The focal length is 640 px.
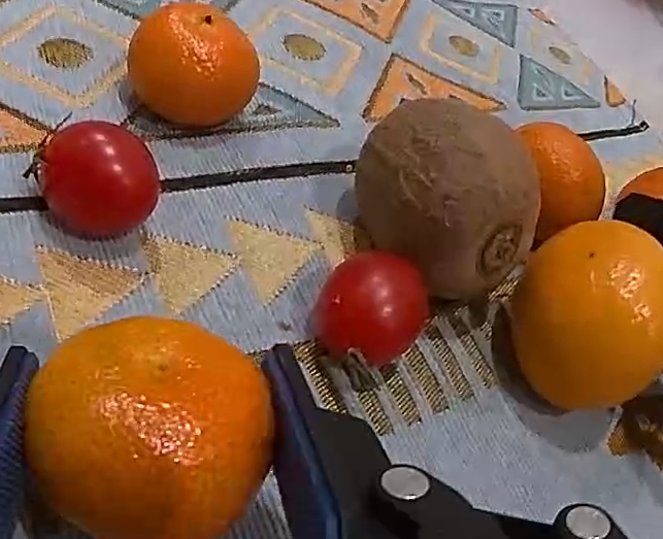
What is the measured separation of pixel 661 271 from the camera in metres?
0.168

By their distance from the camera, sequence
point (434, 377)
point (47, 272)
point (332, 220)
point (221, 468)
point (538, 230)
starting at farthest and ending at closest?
1. point (538, 230)
2. point (332, 220)
3. point (434, 377)
4. point (47, 272)
5. point (221, 468)

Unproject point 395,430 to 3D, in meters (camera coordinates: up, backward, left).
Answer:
(-0.041, -0.160, -0.018)

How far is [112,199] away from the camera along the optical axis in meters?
0.145

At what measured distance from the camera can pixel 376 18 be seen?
0.950 feet

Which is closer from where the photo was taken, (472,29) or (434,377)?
(434,377)

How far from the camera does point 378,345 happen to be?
0.154 m

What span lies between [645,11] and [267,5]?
640 mm

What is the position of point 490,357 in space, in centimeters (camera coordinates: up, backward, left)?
(-2.7, -18.9, -4.9)

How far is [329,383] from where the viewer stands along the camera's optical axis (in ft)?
0.525

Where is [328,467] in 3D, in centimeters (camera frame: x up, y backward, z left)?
(-2.9, -9.2, -0.1)

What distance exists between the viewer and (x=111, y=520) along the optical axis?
0.093 metres

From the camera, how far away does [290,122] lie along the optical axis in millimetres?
219

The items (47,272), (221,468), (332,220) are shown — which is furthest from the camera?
(332,220)

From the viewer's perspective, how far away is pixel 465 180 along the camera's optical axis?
0.160 meters

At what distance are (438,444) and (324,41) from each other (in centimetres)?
17.4

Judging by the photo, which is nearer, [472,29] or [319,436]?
[319,436]

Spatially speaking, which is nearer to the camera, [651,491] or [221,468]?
[221,468]

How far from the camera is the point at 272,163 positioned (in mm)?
201

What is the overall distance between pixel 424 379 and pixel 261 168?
8.2 cm

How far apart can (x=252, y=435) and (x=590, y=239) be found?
11.8 centimetres

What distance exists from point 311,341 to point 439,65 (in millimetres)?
177
